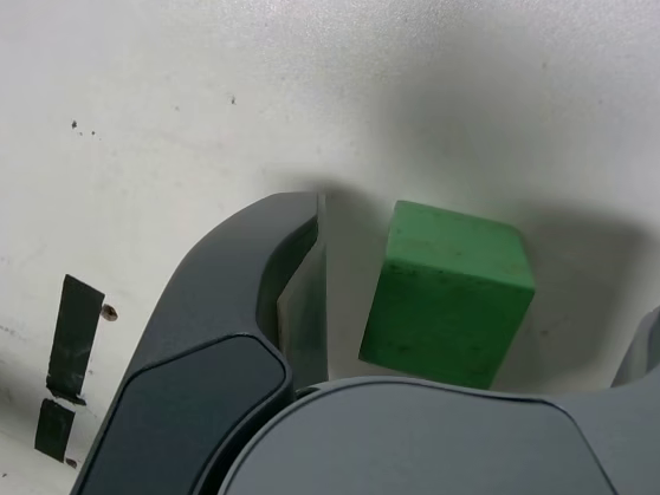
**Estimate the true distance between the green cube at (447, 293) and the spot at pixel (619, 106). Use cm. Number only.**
7.4

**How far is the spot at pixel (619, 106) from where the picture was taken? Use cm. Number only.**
13.4

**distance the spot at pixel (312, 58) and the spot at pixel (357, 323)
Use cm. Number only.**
9.9

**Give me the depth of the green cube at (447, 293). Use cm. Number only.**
12.0

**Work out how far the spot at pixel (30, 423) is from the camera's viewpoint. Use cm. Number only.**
27.1

